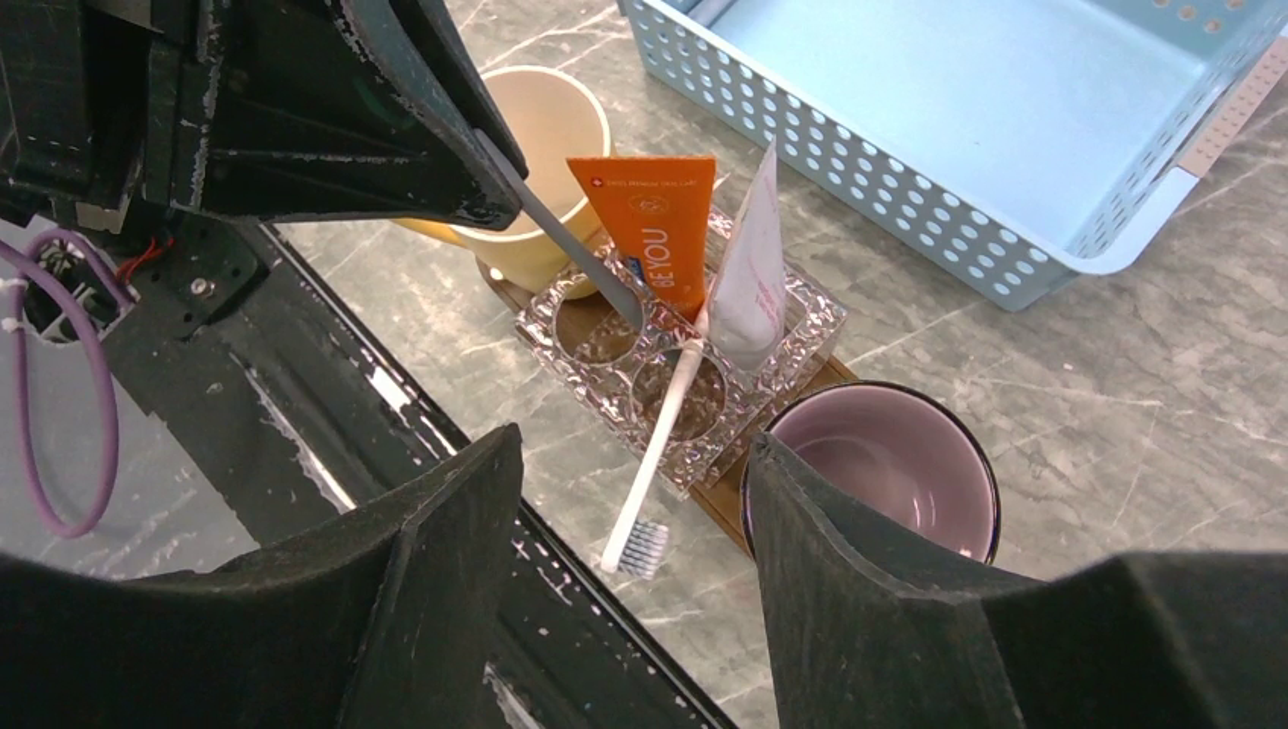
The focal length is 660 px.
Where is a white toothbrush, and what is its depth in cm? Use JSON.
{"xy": [637, 539], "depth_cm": 20.8}
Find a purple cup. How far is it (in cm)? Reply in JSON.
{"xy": [883, 441], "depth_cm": 27.2}
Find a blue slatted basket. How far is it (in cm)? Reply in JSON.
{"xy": [991, 120], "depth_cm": 37.8}
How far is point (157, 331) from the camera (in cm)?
41.3
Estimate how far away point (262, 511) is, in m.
0.376
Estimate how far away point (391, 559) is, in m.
0.078
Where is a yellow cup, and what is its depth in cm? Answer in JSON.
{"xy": [547, 105], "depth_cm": 29.0}
